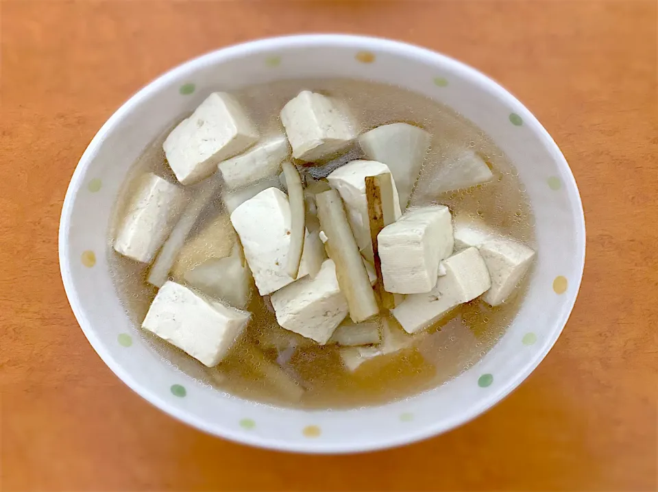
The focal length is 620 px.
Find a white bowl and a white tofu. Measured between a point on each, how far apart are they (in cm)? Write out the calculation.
White bowl: pixel (323, 64), depth: about 23.2 cm
White tofu: pixel (268, 238), depth: about 23.5 cm
Difference in the image plane: about 6.9 cm
Depth difference = 23.5 - 23.2 = 0.3 cm
Distance = sqrt(difference in the image plane^2 + depth difference^2) = sqrt(6.9^2 + 0.3^2) = 6.9 cm
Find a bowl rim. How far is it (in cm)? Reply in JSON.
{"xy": [280, 46], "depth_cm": 22.0}
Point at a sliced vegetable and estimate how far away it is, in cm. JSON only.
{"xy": [378, 226], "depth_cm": 23.6}
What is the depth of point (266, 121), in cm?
25.3
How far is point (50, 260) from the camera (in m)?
0.282
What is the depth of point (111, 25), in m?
0.276
